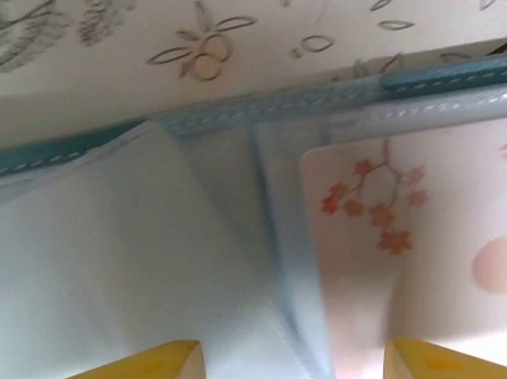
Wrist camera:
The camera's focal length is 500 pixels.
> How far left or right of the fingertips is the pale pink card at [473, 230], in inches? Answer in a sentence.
Measured sideways from the fingers, the position of the pale pink card at [473, 230] is 1.3 inches to the right.
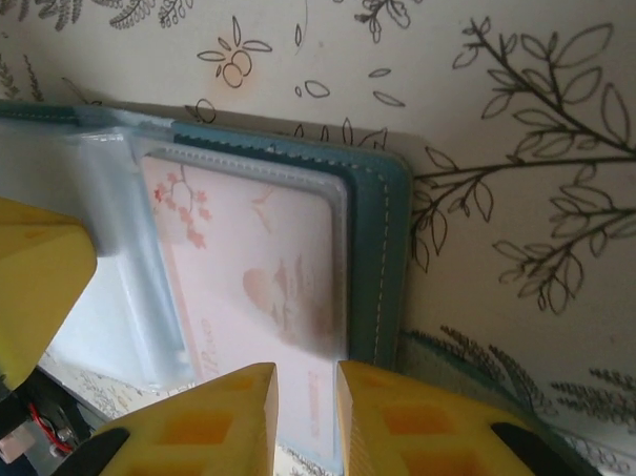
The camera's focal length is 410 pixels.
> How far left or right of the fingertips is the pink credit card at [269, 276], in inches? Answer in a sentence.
Measured sideways from the fingers, the position of the pink credit card at [269, 276] is 0.3 inches to the left.
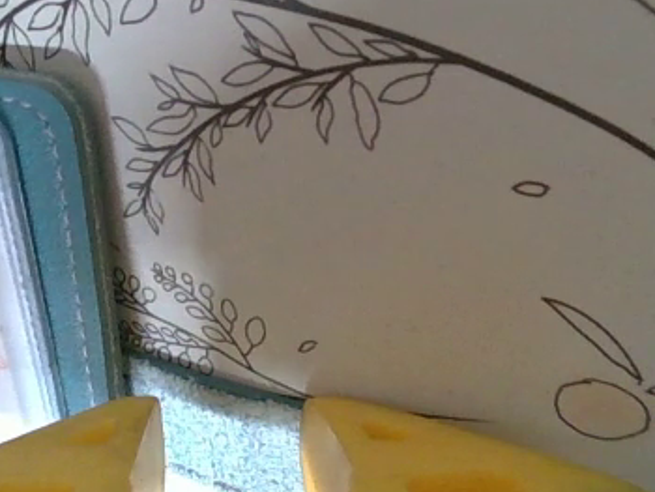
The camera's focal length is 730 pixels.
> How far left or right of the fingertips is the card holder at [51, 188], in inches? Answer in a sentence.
Measured sideways from the fingers, the position of the card holder at [51, 188] is 0.9 inches to the left.
